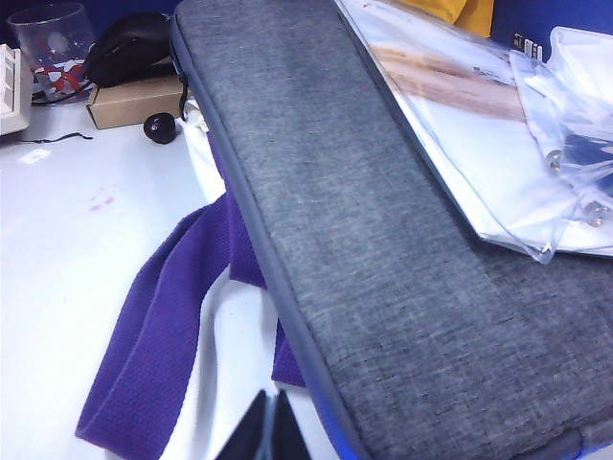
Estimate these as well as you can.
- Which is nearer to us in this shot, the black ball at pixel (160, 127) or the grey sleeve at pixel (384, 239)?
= grey sleeve
